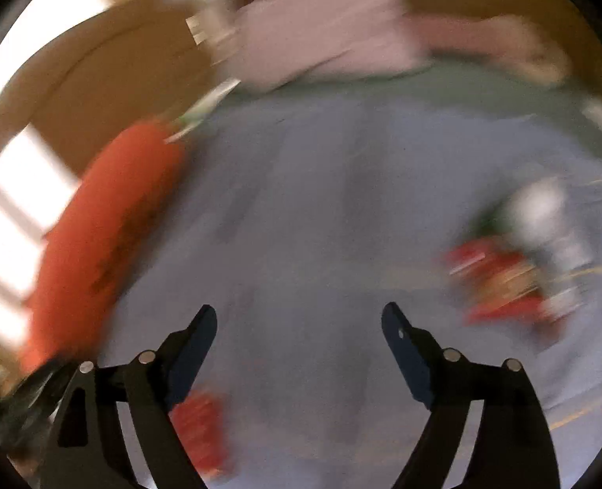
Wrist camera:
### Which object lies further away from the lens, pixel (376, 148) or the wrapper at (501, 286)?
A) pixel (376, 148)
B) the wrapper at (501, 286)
A

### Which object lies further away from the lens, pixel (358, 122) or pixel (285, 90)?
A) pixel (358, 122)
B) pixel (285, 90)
B

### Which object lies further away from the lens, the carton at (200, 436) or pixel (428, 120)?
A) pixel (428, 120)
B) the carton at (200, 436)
A

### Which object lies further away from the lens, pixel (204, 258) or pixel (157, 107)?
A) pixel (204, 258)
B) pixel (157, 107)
B

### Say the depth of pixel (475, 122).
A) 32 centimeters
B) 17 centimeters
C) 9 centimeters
A

